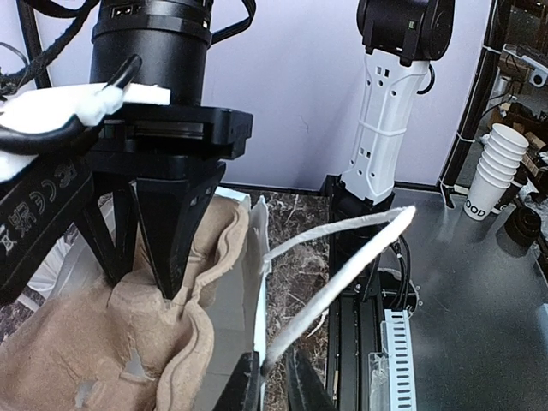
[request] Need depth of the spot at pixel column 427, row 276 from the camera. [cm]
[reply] Its depth is about 45.5 centimeters.
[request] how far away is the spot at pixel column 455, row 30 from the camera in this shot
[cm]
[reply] Its depth is about 40.6 centimeters.
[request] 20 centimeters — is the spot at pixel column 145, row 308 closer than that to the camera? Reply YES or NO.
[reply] YES
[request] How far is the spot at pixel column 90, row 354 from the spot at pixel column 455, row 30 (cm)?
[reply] ~67.8 centimeters
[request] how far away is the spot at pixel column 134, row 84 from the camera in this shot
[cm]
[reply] Looks like 10.1 centimeters.
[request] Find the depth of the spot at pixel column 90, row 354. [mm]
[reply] I'd say 132 millimeters.
